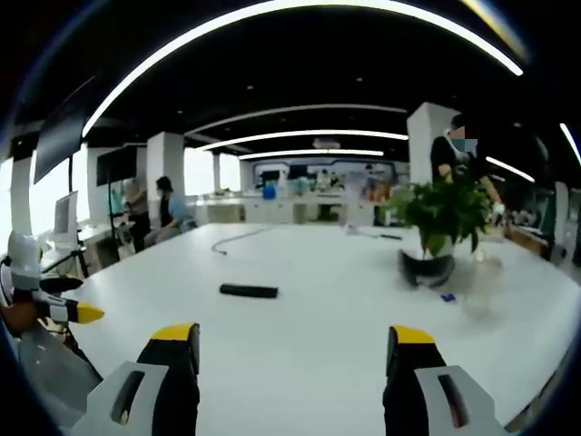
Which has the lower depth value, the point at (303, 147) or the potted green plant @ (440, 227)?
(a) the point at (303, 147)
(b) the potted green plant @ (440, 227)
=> b
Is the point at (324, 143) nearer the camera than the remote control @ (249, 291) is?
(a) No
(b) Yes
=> a
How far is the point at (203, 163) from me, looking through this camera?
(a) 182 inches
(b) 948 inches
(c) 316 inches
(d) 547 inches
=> a
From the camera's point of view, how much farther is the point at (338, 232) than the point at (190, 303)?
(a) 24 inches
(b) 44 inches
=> a
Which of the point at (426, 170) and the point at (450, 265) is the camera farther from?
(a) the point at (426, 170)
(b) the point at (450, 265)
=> a
